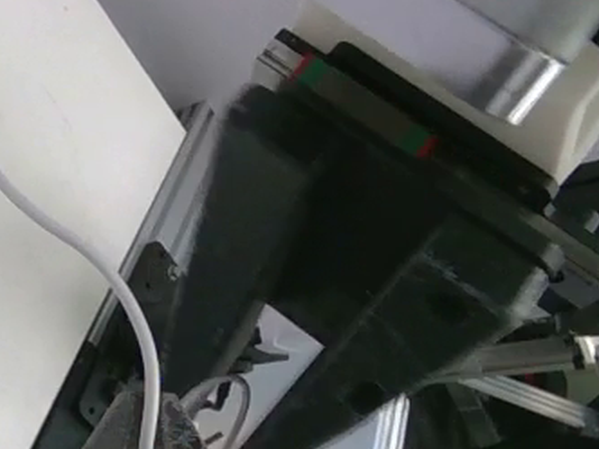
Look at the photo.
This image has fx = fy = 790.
[request] The point at column 379, row 352 is how far from the camera? Reply in plain English.
[reply] The point at column 379, row 352 has a depth from the camera of 6.5 inches.
[request] Farther one, the point at column 235, row 166 or the point at column 76, row 394? Reply in plain English.
[reply] Of the point at column 235, row 166 and the point at column 76, row 394, the one with the larger depth is the point at column 76, row 394.
[request] How far are the point at column 491, row 294 and the point at column 101, row 300 from each other? Reply in plain English.
[reply] The point at column 491, row 294 and the point at column 101, row 300 sit about 21.1 inches from each other.
[request] Is it the case that the point at column 491, row 294 is closer to the camera than the point at column 94, row 394?
[reply] yes
[request] Order the point at column 195, row 264 and the point at column 101, row 300 by distance to the camera: which is closest? Reply in plain English.
[reply] Of the point at column 195, row 264 and the point at column 101, row 300, the shallower in depth is the point at column 195, row 264.
